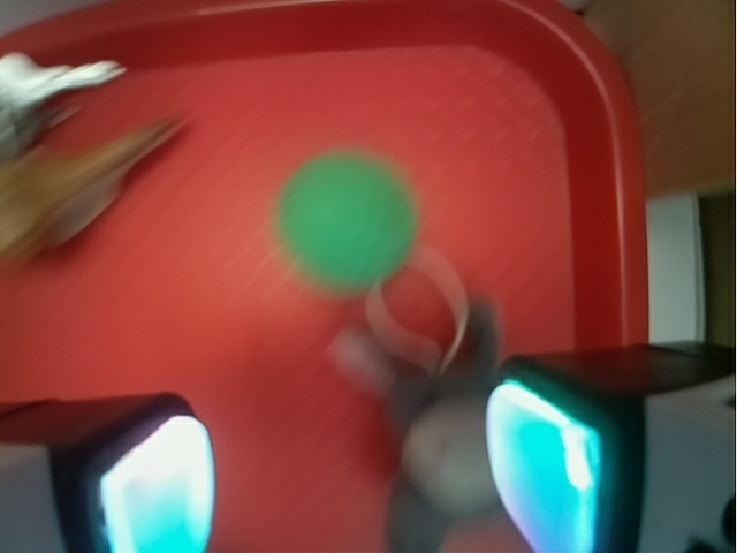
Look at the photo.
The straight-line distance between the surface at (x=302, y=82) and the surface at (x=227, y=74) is 28 millimeters.
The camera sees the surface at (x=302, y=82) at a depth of 137 millimeters.
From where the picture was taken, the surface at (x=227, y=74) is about 137 millimeters away.
